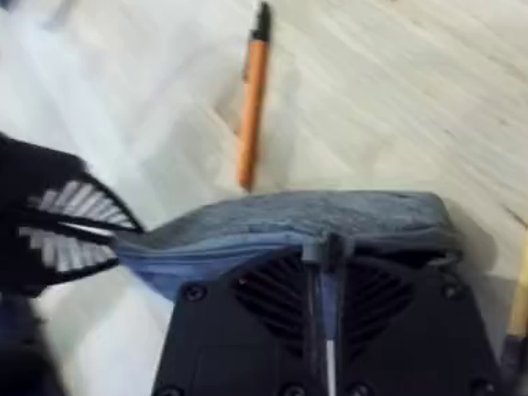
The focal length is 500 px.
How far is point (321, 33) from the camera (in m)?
0.363
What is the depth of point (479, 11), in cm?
29.7
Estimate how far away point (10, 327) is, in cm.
51.1
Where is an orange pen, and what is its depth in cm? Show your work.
Location: (259, 40)
Endpoints: (243, 187), (263, 2)
Apparent size = √((263 - 243)² + (187 - 2)²) = 186 px
Real size ≈ 14.6 cm
Depth = focal length · real size / apparent size = 500 · 14.6 / 186 = 39.2 cm
